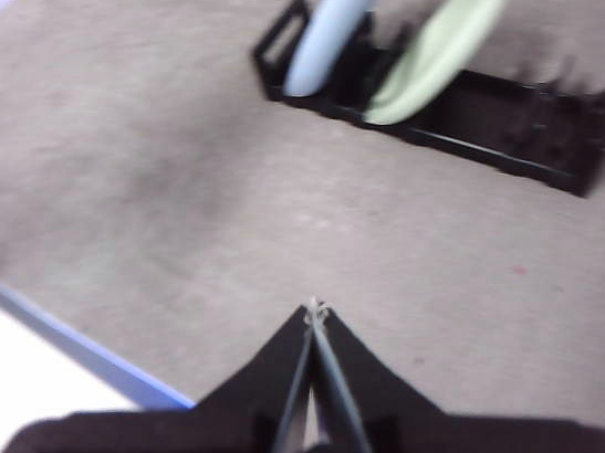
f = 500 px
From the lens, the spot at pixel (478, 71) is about 61 cm away.
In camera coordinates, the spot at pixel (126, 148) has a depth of 65 cm.
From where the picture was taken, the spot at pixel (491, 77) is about 57 cm away.
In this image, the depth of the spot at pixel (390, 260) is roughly 51 cm.
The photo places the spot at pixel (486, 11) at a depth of 43 cm.
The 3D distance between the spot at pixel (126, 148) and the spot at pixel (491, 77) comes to 46 cm.
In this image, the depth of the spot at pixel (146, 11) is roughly 78 cm.
